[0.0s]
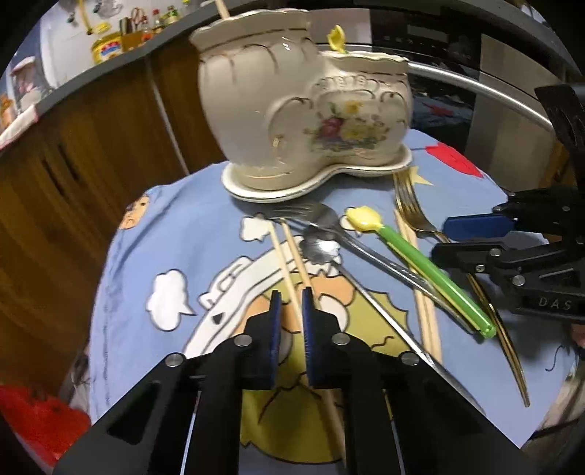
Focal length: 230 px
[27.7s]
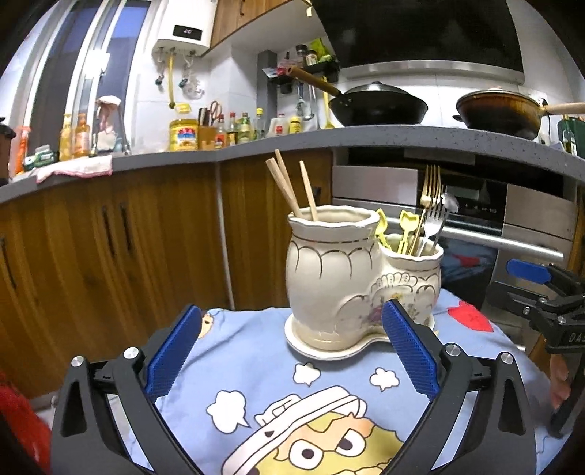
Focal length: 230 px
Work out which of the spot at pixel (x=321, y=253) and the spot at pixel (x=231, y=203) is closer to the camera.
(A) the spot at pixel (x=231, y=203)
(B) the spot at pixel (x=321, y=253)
(B)

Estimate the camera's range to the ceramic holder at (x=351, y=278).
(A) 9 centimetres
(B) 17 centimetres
(B)

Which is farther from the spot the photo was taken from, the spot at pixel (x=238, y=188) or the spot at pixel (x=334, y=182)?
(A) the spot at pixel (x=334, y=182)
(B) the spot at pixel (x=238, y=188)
(B)

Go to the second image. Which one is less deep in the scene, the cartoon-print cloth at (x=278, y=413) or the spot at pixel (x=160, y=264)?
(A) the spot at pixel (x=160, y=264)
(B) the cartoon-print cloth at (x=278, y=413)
(B)

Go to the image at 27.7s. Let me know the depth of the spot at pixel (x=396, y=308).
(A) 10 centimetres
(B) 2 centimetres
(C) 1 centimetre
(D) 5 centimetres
(A)

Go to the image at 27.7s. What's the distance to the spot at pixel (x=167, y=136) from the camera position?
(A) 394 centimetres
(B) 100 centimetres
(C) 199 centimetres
(B)

